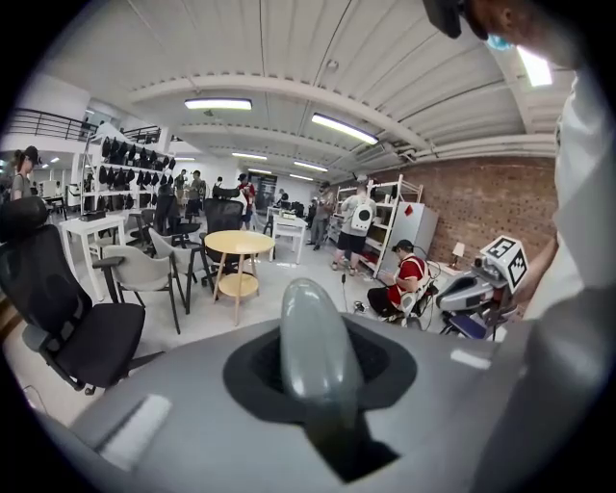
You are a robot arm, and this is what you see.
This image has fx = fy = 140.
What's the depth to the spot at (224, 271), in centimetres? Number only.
166.7
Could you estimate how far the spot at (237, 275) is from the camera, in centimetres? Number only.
139.2
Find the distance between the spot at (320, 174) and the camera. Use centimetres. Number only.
559.4
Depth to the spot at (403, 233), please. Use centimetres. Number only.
213.2
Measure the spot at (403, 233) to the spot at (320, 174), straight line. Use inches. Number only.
177.9
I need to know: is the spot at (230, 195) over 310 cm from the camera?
No.
